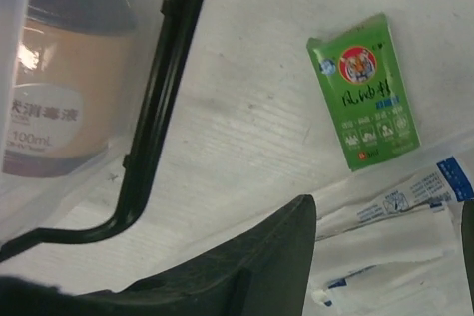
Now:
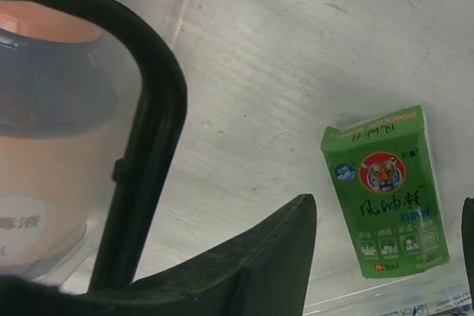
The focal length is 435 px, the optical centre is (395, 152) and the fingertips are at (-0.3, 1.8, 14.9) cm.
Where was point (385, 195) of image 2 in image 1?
[361, 85]
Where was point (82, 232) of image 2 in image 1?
[104, 146]
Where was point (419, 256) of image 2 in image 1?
[394, 141]
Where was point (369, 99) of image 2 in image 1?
[342, 14]
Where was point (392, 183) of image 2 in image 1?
[366, 74]
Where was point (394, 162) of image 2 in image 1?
[367, 55]
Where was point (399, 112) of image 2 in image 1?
[367, 18]
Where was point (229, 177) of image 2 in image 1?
[228, 98]
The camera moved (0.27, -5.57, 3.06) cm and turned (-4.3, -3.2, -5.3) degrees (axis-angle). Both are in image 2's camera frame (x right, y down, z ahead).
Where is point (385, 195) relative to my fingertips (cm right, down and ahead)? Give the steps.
In image 1: (361, 85)
Lens distortion: small
With the camera's turn undone = (361, 85) rotated by (4.3, 3.2, 5.3) degrees = (393, 50)
Shift in y = 50 - 195 = -145 px
Pixels from centre = 50 - 152 = -102 px
Depth = (focal length * move down - pixels from centre * move ahead) / shift = (435 * (-5.57) - (-102) * 3.06) / (-145) = (-2422.95 - (-312.12)) / (-145) = -2110.83 / (-145) = 14.6 cm
Right of the camera = (x - centre x) * depth / focal length = (385 - 395) * 14.6 / 435 = -0.3 cm
Down from the camera = (y - centre y) * depth / focal length = (195 - 152) * 14.6 / 435 = 1.4 cm
Offset = (right, down, depth) - fingertips = (-0.3, 1.4, 14.6) - (-0.3, 1.8, 14.9) = (0.0, -0.4, -0.3) cm
Between the fingers? yes
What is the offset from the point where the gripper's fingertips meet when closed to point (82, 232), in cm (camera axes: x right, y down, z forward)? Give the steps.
In image 1: (104, 146)
Lens distortion: small
With the camera's turn undone = (104, 146) rotated by (4.3, 3.2, 5.3) degrees = (140, 89)
Shift in y = 89 - 232 = -143 px
Pixels from centre = 89 - 152 = -63 px
Depth = (focal length * move down - pixels from centre * move ahead) / shift = (435 * (-5.57) - (-63) * 3.06) / (-143) = (-2422.95 - (-192.78)) / (-143) = -2230.17 / (-143) = 15.6 cm
Right of the camera ~ -11.4 cm
Down from the camera ~ 2.9 cm
Offset = (right, down, depth) - fingertips = (-11.4, 2.9, 15.6) - (-0.3, 1.8, 14.9) = (-11.1, 1.1, 0.7) cm
Between the fingers? no
